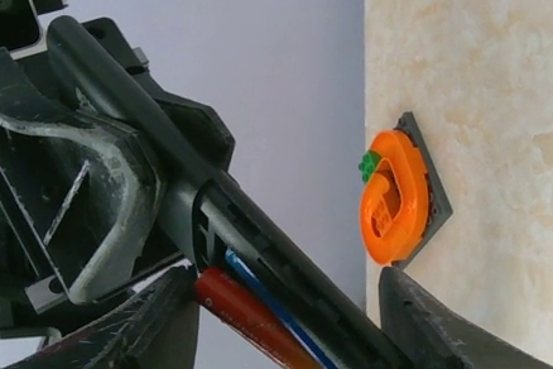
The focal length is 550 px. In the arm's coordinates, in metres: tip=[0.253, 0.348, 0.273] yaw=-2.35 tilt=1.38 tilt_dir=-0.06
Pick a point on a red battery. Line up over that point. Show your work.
Red battery: pixel (259, 330)
Going straight down, the gripper lands: right of the image
Offset right in the image ≈ 0.020 m (measured parallel to the ground, though from here the point appears left of the landing spot)
Offset up in the image ≈ -0.009 m
Image right, in the arm's axes = (cos(yaw), sin(yaw)) = (cos(-2.35), sin(-2.35)) = (-0.703, -0.711)
Image up, in the arm's axes = (-sin(yaw), cos(yaw)) = (0.711, -0.703)
Move = offset right × image right + offset up × image up = 0.020 × (-0.703, -0.711) + (-0.009) × (0.711, -0.703) = (-0.020, -0.008) m
Goal = tip + move = (0.253, 0.348) + (-0.020, -0.008) = (0.233, 0.340) m
Length of the move = √((-0.020)² + (-0.008)²) = 0.022 m
Lined up before the move (within 0.02 m)? 0.022 ≥ 0.02, so no
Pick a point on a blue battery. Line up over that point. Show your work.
Blue battery: pixel (296, 329)
Going straight down, the gripper lands: right of the image
Offset right in the image ≈ 0.031 m (measured parallel to the ground, though from here the point appears left of the landing spot)
Offset up in the image ≈ -0.006 m
Image right, in the arm's axes = (cos(yaw), sin(yaw)) = (cos(-2.35), sin(-2.35)) = (-0.703, -0.711)
Image up, in the arm's axes = (-sin(yaw), cos(yaw)) = (0.711, -0.703)
Move = offset right × image right + offset up × image up = 0.031 × (-0.703, -0.711) + (-0.006) × (0.711, -0.703) = (-0.026, -0.018) m
Goal = tip + move = (0.253, 0.348) + (-0.026, -0.018) = (0.227, 0.330) m
Length of the move = √((-0.026)² + (-0.018)²) = 0.032 m
Lined up before the move (within 0.02 m)? 0.032 ≥ 0.02, so no
